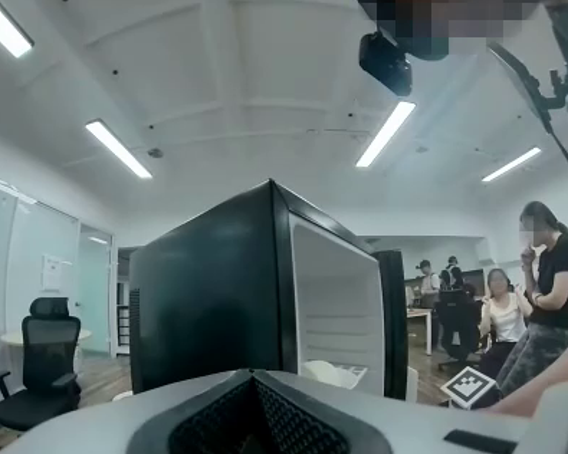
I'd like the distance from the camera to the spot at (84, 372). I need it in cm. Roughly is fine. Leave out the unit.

187

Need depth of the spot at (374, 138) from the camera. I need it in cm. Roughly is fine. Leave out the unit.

252

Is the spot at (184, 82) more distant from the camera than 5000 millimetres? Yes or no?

No.

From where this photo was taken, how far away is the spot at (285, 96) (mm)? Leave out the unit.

2944

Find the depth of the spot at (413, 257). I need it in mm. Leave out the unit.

4701

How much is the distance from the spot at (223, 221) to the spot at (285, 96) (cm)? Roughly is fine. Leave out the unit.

331

